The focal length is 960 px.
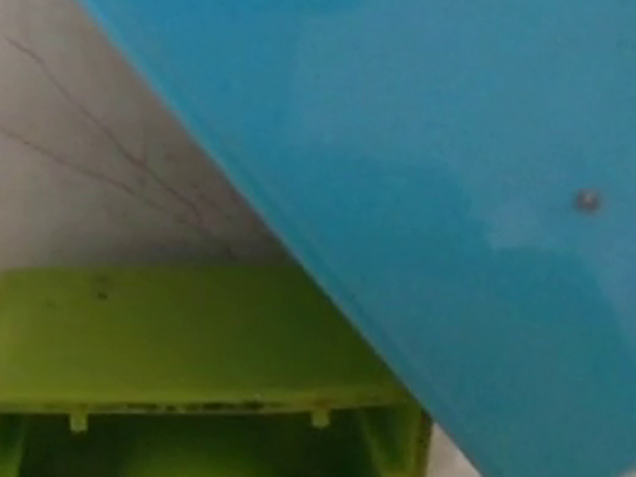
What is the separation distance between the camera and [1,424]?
0.064 metres

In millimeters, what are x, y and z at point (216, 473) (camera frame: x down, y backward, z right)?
(16, -68, -7)

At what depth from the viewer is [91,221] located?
8.1cm

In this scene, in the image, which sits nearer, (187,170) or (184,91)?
(184,91)

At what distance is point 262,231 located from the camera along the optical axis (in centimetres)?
8.5

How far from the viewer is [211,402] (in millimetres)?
63

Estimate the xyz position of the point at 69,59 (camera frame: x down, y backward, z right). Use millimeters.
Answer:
(-14, -75, -20)

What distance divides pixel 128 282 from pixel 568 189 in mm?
38

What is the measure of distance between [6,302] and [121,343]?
0.038 ft

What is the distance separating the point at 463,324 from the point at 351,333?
16mm

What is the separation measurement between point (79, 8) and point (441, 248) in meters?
0.037

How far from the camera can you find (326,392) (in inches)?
2.53

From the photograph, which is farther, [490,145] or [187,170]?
[187,170]

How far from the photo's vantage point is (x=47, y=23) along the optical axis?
7.4 cm

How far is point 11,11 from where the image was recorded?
7.3cm

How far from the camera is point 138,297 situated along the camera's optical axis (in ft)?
0.246

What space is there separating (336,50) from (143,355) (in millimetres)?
29

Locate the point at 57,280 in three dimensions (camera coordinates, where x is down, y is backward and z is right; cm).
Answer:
(0.3, -7.8, -2.2)

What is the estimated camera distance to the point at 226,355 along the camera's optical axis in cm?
6.7

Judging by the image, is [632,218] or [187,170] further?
[187,170]
